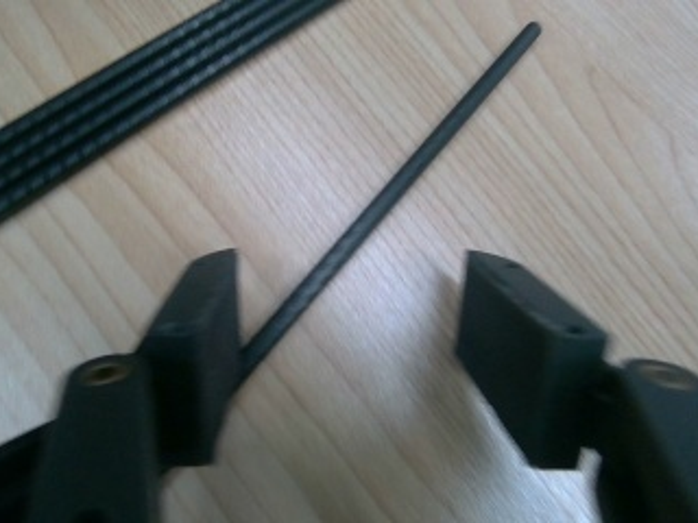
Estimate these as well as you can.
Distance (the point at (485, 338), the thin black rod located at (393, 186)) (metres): 0.05
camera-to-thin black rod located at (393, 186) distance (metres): 0.12
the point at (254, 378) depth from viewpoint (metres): 0.10
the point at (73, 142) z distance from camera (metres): 0.11
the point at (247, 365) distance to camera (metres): 0.10
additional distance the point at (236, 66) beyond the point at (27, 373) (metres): 0.02
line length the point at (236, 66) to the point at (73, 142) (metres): 0.05
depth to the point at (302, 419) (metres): 0.10
